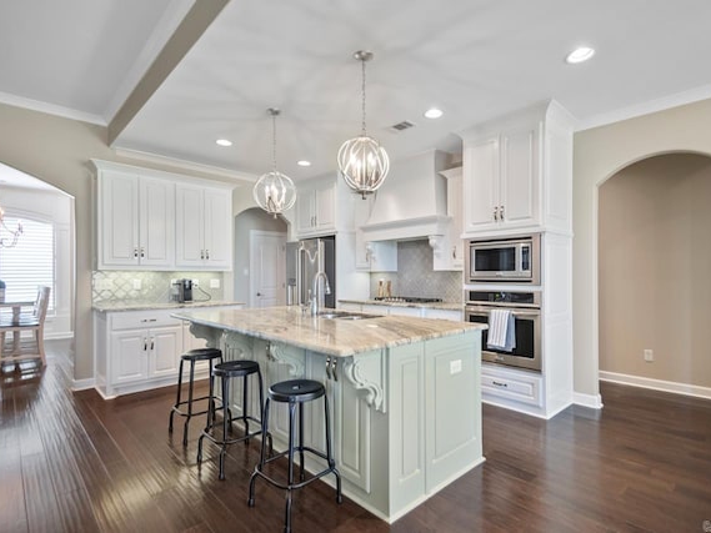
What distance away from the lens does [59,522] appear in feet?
6.71

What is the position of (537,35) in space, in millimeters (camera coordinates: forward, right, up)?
(2355, 1144, 1447)

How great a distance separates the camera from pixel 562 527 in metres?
1.92

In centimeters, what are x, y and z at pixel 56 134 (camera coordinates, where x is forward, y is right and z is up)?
(425, -325, 144)

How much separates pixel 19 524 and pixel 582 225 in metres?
4.65

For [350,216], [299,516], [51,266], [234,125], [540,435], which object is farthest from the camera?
[51,266]

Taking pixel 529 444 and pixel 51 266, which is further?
pixel 51 266

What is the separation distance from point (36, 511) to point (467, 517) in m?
2.35

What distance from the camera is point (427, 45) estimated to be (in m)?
2.45

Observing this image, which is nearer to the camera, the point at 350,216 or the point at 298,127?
the point at 298,127

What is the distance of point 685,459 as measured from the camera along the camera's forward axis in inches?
101

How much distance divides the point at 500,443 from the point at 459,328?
3.93 feet

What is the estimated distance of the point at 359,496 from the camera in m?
2.17

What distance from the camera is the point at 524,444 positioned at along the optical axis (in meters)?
2.86

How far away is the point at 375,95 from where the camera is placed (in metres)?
3.17

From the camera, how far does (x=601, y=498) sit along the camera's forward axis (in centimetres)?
215

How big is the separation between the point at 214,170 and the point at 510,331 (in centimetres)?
442

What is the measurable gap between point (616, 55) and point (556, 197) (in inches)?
49.9

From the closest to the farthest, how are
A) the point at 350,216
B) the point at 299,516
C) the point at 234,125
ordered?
1. the point at 299,516
2. the point at 234,125
3. the point at 350,216

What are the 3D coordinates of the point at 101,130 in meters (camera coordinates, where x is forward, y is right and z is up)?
(4.51, -2.94, 1.58)

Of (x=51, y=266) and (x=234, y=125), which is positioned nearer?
(x=234, y=125)

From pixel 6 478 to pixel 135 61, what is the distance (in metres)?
3.23

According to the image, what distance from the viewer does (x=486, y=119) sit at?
3.64 meters
